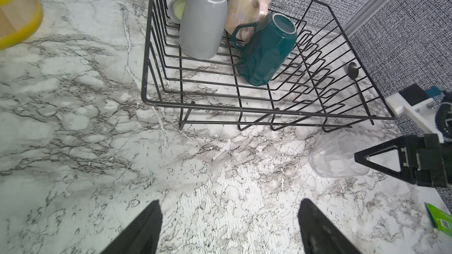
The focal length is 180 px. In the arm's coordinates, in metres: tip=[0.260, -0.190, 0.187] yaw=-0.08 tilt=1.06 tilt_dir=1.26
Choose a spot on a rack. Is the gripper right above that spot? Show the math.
Rack: pixel (310, 95)
Spot straight below the gripper: (176, 217)
Error right in the image: about 0.298 m
Error up in the image: about 0.256 m
Image right, in the arm's axes = (cos(yaw), sin(yaw)) = (cos(-0.08), sin(-0.08)) = (0.997, -0.080)
Image up, in the arm's axes = (-sin(yaw), cos(yaw)) = (0.080, 0.997)
Move = error right * image right + error up * image up = 0.298 * (0.997, -0.080) + 0.256 * (0.080, 0.997) = (0.318, 0.231) m
Goal = tip + move = (0.260, -0.190) + (0.318, 0.231) = (0.578, 0.041) m
Length of the move = sqrt(0.318^2 + 0.231^2) = 0.393 m
Lined up (within 0.02 m)? 0.393 >= 0.02, so no
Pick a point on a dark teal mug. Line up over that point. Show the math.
Dark teal mug: pixel (269, 46)
Spot straight below the gripper: (176, 217)
Error right in the image: about 0.102 m
Error up in the image: about 0.230 m
Image right, in the arm's axes = (cos(yaw), sin(yaw)) = (cos(-0.08), sin(-0.08)) = (0.997, -0.080)
Image up, in the arm's axes = (-sin(yaw), cos(yaw)) = (0.080, 0.997)
Move = error right * image right + error up * image up = 0.102 * (0.997, -0.080) + 0.230 * (0.080, 0.997) = (0.120, 0.221) m
Goal = tip + move = (0.260, -0.190) + (0.120, 0.221) = (0.380, 0.031) m
Length of the move = sqrt(0.120^2 + 0.221^2) = 0.251 m
Lined up before moving (within 0.02 m)? 0.251 >= 0.02, so no
